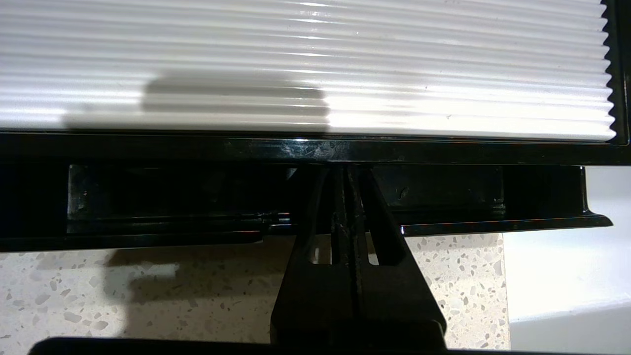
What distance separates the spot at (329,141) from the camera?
0.092 m.
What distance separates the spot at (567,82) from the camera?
0.109 m.
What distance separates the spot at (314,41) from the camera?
0.095 m.
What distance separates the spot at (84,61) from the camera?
0.086 m.
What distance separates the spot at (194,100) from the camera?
0.089 m.
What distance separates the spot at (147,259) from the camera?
0.144 m.
